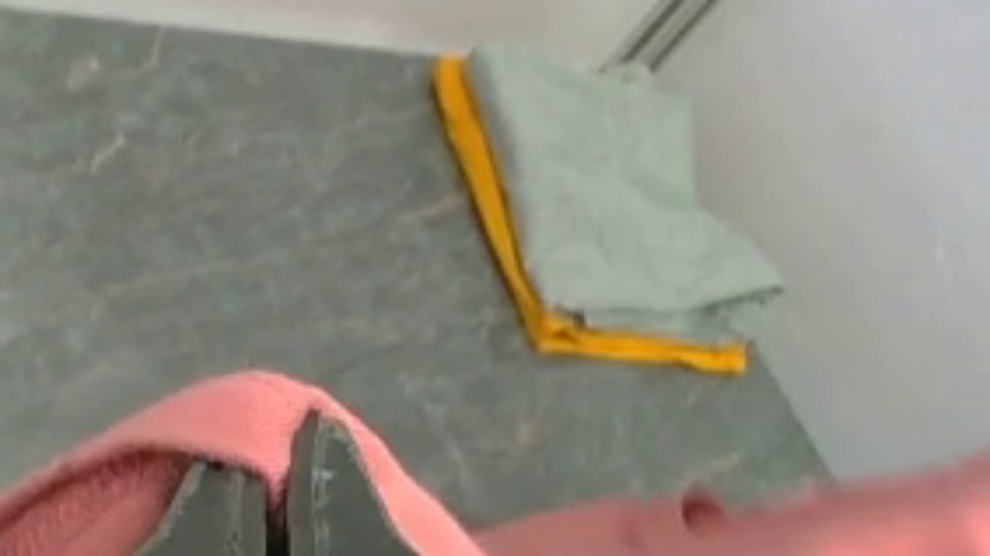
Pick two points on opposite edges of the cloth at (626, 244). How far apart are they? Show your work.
Actual span ~ 24.0 cm
Endpoints: (540, 58), (680, 359)
Apparent span = sqrt((680 - 540)**2 + (359 - 58)**2) = 332 px
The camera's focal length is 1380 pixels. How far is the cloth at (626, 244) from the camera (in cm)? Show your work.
Distance from the camera = focal length * actual span / apparent span = 1380 * 24.0 / 332 = 99.8 cm
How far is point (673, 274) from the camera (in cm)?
96.3
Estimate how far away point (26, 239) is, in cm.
76.9
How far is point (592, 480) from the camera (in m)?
0.864
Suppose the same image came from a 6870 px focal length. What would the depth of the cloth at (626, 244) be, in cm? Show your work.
Distance from the camera = focal length * actual span / apparent span = 6870 * 24.0 / 332 = 496.6 cm
